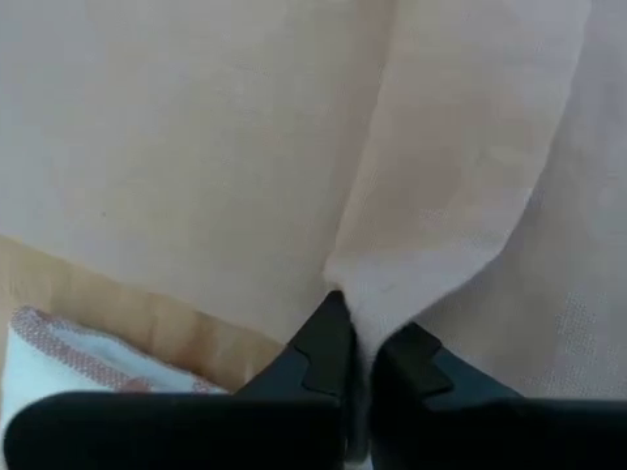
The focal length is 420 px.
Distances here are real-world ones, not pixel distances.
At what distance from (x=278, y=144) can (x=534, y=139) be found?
62mm

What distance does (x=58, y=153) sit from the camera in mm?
135

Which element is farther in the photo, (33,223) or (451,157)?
(33,223)

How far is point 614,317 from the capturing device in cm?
9.7

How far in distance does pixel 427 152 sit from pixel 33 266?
5.38 inches

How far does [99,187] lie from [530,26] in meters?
0.13

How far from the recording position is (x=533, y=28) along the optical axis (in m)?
0.09

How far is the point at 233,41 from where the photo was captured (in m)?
0.11

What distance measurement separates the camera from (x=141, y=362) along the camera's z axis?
0.418 feet

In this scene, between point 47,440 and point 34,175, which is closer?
point 47,440

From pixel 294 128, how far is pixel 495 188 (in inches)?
2.06

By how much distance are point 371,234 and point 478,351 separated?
0.04 m

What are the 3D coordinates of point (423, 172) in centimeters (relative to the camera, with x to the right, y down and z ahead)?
(2.7, -1.5, 10.5)

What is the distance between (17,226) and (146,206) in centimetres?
5.6

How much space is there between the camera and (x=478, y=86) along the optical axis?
0.10 metres

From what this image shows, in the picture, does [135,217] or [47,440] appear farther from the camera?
[135,217]

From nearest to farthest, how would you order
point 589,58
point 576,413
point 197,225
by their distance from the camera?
point 576,413
point 589,58
point 197,225

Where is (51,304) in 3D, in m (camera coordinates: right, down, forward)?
(-0.093, 0.025, 0.144)

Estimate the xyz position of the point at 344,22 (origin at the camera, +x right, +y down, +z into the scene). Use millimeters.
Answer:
(8, -53, 106)

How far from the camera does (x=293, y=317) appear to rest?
12.0 centimetres

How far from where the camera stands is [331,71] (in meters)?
0.11

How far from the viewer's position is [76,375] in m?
0.12

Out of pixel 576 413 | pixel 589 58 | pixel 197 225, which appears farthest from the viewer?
pixel 197 225
